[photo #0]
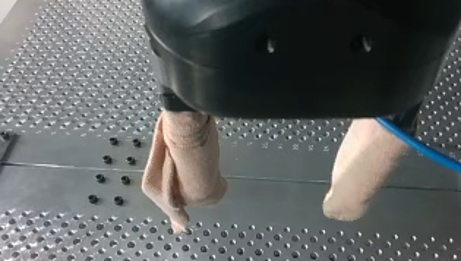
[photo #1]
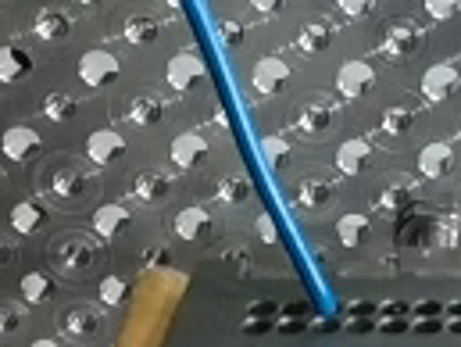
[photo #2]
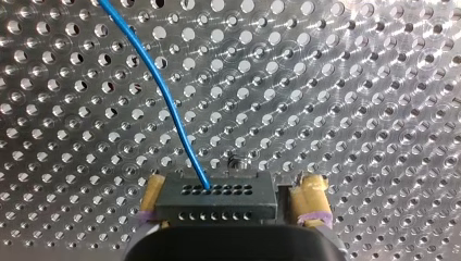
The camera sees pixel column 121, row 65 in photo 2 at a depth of 235 mm.
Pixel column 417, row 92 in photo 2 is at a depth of 241 mm.
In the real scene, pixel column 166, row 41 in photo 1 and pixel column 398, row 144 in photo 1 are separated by 59 mm, point to point.
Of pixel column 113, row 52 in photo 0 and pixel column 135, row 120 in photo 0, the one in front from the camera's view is pixel column 135, row 120 in photo 0.
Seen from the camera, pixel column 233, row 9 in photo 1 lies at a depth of 246 mm.
